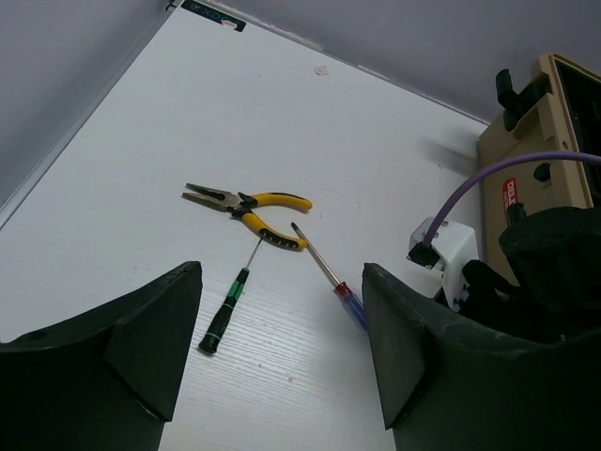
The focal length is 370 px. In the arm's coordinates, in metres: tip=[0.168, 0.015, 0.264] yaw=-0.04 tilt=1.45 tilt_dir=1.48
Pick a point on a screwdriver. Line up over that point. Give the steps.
Screwdriver: at (353, 305)
Spot straight below the gripper: (203, 378)
Offset right in the picture ≈ 0.161 m
Offset up in the picture ≈ 0.086 m
Picture right, in the arm's axes = (cos(yaw), sin(yaw)) = (cos(-0.04), sin(-0.04)) = (0.999, -0.040)
Picture up, in the arm's axes = (-sin(yaw), cos(yaw)) = (0.040, 0.999)
Move = offset right × picture right + offset up × picture up = 0.161 × (0.999, -0.040) + 0.086 × (0.040, 0.999) = (0.164, 0.079) m
Target = tip + move = (0.168, 0.015) + (0.164, 0.079) = (0.332, 0.094) m
Distance to move = √(0.164² + 0.079²) = 0.182 m
Lined up already (within 0.02 m)? 0.182 ≥ 0.02, so no
